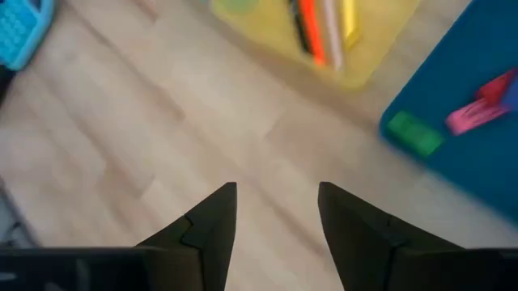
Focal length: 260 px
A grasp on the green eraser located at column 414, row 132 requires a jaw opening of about 0.03 m.
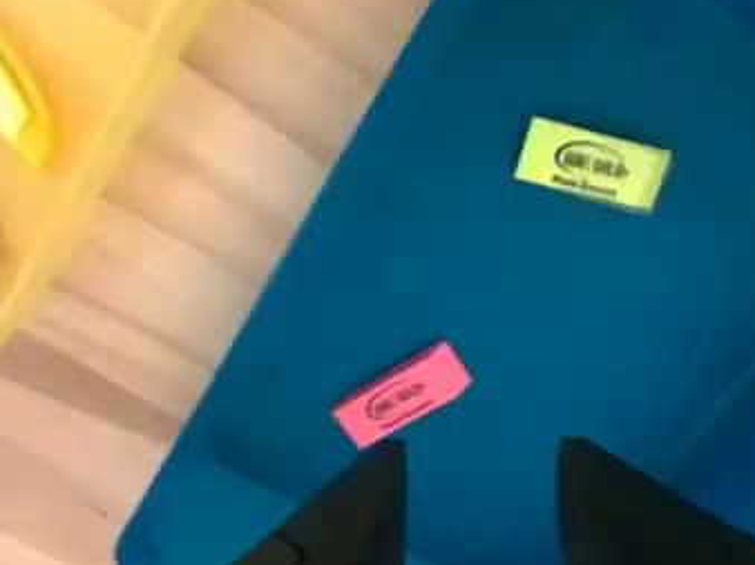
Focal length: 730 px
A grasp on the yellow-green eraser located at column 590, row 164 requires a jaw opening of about 0.02 m.
